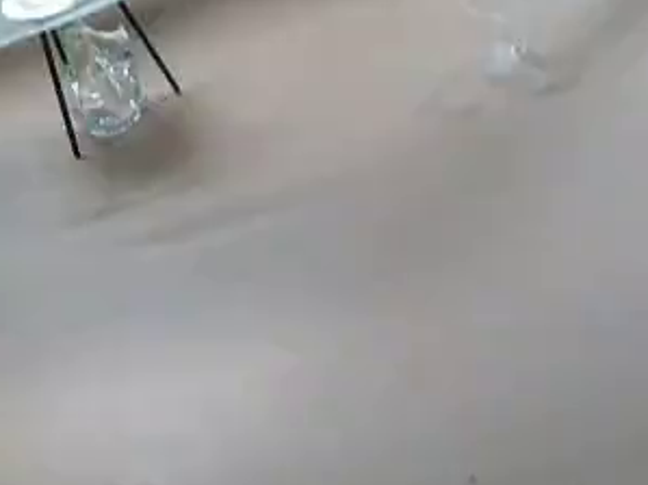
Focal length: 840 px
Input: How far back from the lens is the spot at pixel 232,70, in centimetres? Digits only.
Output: 78.5
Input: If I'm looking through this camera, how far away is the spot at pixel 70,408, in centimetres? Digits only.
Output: 54.4
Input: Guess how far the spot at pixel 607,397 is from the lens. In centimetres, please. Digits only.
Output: 48.5
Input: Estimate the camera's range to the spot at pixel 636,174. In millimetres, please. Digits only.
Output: 602
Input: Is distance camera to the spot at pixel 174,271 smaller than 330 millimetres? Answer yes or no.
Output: No.
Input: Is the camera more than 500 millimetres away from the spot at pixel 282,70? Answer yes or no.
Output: Yes.
